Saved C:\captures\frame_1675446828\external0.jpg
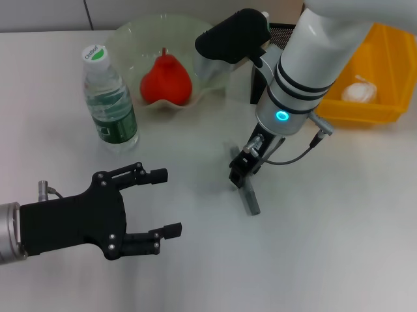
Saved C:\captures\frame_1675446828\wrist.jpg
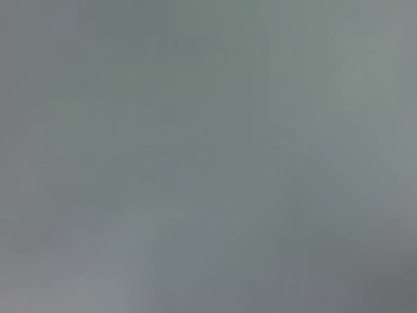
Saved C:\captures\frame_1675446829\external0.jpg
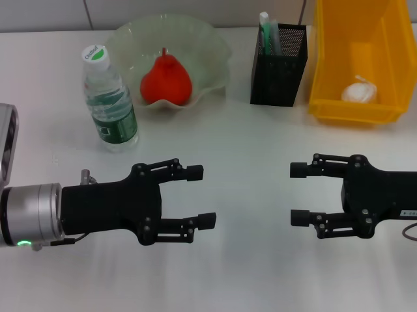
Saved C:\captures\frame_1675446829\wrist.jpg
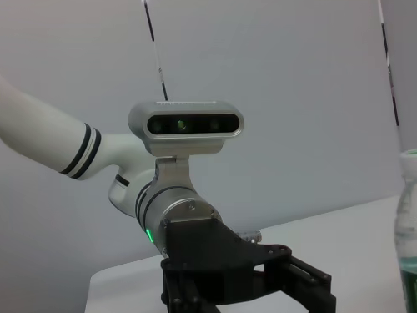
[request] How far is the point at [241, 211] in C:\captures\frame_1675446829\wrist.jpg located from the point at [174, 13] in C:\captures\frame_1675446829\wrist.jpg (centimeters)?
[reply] 35.8 centimetres
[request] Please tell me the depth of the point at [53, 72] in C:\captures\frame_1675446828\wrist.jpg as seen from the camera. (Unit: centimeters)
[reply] 21.4 centimetres
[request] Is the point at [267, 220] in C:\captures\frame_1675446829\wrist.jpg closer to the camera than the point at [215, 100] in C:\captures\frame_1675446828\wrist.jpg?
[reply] No
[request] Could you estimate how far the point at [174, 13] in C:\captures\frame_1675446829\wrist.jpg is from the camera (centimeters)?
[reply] 82.5 centimetres
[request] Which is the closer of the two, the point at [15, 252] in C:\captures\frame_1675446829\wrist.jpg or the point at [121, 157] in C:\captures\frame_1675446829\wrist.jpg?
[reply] The point at [121, 157] in C:\captures\frame_1675446829\wrist.jpg
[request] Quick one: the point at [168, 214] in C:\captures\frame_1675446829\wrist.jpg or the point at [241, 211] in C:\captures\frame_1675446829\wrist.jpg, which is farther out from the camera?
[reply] The point at [241, 211] in C:\captures\frame_1675446829\wrist.jpg
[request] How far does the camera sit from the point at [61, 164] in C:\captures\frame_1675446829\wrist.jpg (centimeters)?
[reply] 54.1 centimetres
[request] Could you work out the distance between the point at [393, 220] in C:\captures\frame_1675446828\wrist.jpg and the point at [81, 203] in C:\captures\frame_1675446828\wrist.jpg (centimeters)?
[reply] 7.7 centimetres
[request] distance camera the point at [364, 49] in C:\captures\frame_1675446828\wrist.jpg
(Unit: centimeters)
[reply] 20.5 centimetres
